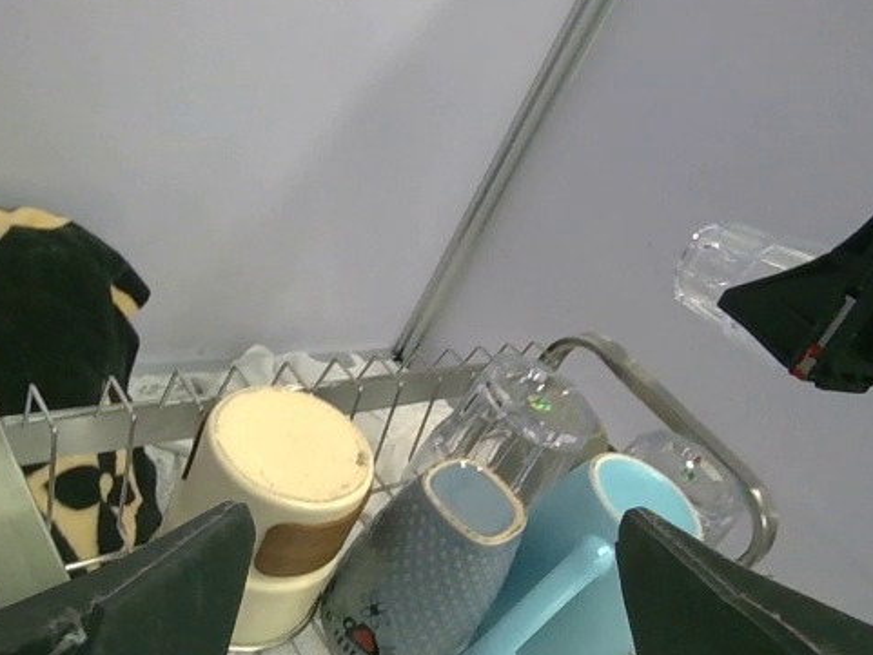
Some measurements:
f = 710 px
Q1. How far forward is the mug at (409, 596), measured from the fingertips along where the gripper points (mm)? No need to be exact.
A1. 45

Q2. How far ahead of your fingertips is the light blue cup at (554, 632), counting only the way the gripper faces (mm)? No need to be exact.
A2. 48

Q3. For the light blue cup at (554, 632), what's the left/right correction for the gripper (mm)? No need to be exact.
A3. right: 52

Q4. How much do the fingers need to go left or right to get in line with the mug at (409, 596) (mm)? No need to be exact.
A4. left: 9

